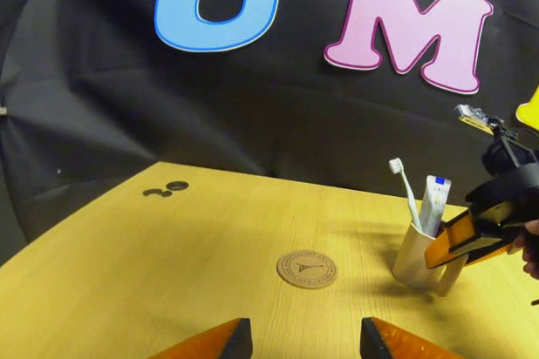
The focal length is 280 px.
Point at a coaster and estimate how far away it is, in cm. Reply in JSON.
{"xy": [307, 269], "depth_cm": 39.2}
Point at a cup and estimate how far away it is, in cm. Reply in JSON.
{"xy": [413, 267], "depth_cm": 37.5}
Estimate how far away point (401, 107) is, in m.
0.57
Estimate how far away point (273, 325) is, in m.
0.28
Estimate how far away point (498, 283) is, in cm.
40.1
